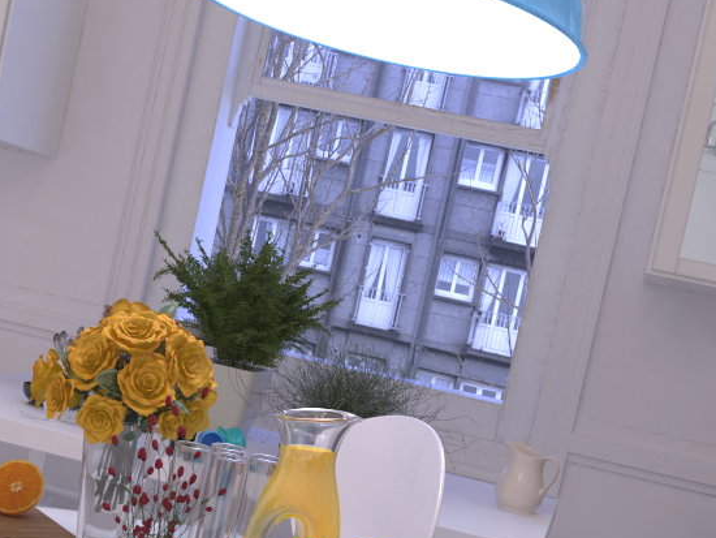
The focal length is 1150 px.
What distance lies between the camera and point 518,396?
3.29 metres

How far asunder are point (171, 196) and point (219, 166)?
0.18 m

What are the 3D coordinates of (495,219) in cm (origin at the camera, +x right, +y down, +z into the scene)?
(79, -28, 665)

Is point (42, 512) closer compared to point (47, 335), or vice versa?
point (42, 512)

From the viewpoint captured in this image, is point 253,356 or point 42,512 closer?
point 42,512

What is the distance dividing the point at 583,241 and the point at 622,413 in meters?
0.50

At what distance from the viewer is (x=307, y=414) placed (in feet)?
4.72

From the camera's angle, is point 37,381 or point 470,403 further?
point 470,403

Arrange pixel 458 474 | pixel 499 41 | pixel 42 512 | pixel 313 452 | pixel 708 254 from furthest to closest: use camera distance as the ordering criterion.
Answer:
1. pixel 458 474
2. pixel 708 254
3. pixel 499 41
4. pixel 42 512
5. pixel 313 452

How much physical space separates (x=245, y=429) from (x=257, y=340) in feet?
0.75

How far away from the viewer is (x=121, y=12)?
359 cm

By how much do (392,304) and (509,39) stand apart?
16.4 feet

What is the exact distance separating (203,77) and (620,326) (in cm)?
145

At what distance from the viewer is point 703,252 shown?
279cm

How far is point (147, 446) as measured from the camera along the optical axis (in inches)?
58.2

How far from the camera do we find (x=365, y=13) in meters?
1.86

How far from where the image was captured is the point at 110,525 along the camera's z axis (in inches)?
58.2

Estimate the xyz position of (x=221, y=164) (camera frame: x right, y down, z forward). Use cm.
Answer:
(-42, -32, 366)

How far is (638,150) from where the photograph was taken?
10.6 feet

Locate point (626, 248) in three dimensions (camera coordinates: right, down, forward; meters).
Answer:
(0.75, -0.06, 3.21)

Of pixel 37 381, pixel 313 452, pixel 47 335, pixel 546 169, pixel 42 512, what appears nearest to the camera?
pixel 313 452

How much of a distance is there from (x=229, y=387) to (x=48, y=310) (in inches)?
38.7

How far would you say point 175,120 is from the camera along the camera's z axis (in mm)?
3534
